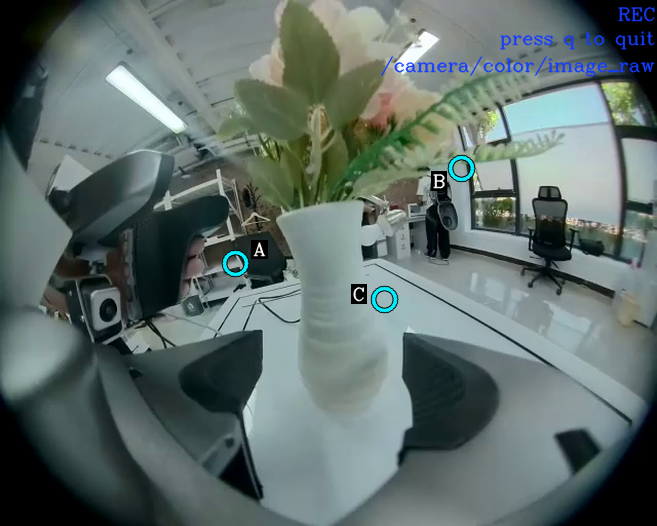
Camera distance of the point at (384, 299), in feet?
Roughly 1.2 ft.
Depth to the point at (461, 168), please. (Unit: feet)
Roughly 7.0 ft.
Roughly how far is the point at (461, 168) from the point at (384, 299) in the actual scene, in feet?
Roughly 11.3 ft.
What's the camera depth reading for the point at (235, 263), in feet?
Roughly 7.7 ft.
